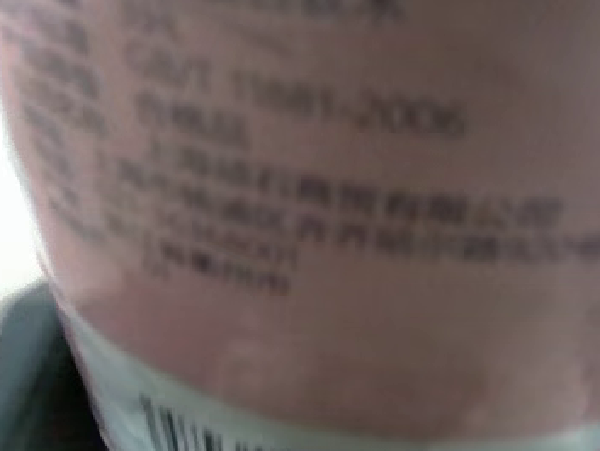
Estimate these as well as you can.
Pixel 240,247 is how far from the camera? about 44 millimetres
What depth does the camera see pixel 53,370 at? about 65 millimetres
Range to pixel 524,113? about 36 millimetres
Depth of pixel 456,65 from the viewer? about 34 millimetres
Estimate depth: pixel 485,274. about 43 millimetres
